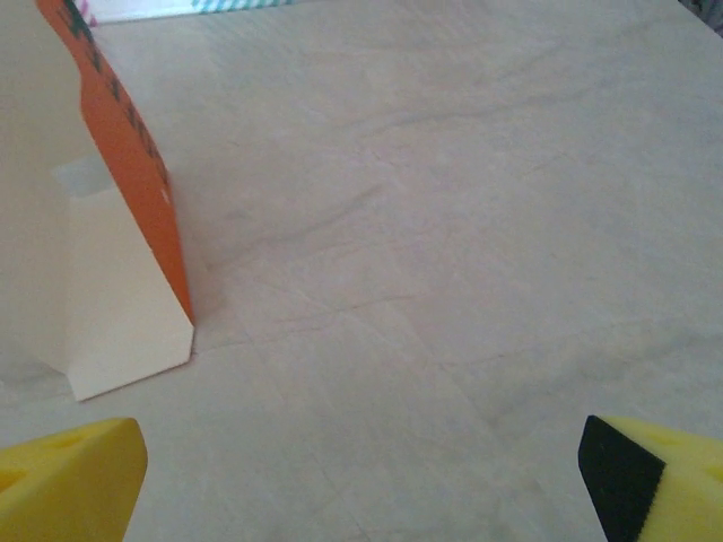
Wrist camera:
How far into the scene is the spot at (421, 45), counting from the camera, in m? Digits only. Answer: 0.319
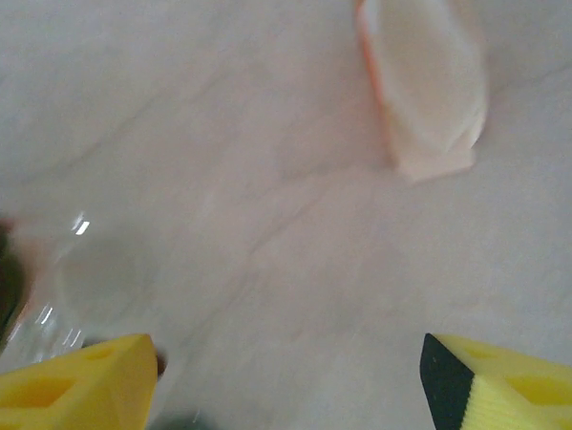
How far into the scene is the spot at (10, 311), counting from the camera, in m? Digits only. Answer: 0.212
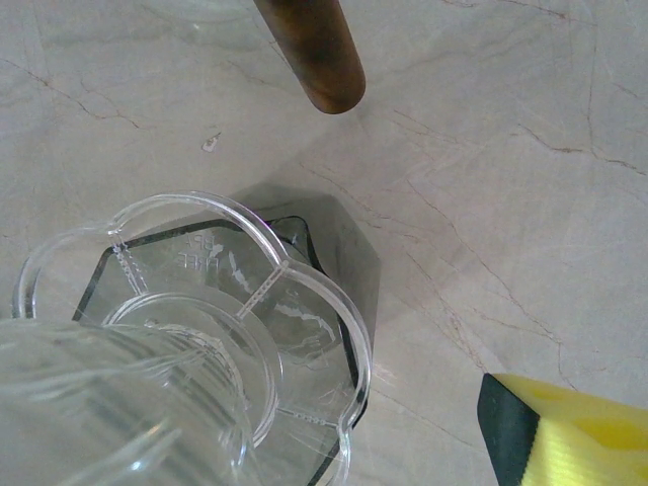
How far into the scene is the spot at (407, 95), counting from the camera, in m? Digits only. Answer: 0.174
